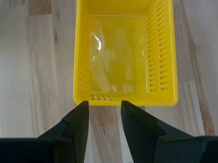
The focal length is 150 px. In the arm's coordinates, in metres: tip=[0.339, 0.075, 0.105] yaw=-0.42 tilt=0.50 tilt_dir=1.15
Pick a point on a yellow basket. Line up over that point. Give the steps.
Yellow basket: at (123, 53)
Spot straight below the gripper: (102, 107)
Gap right in the picture ~ 0.038 m
Gap up in the picture ~ 0.084 m
Picture right, in the arm's axes = (cos(yaw), sin(yaw)) = (cos(-0.42), sin(-0.42)) = (0.913, -0.408)
Picture up, in the arm's axes = (-sin(yaw), cos(yaw)) = (0.408, 0.913)
Move = gap right * picture right + gap up * picture up = 0.038 * (0.913, -0.408) + 0.084 * (0.408, 0.913) = (0.069, 0.061) m
New position = tip + move = (0.339, 0.075) + (0.069, 0.061) = (0.408, 0.136) m
Distance to move = sqrt(0.069**2 + 0.061**2) = 0.092 m
Already lined up (within 0.02 m)? 0.092 >= 0.02, so no
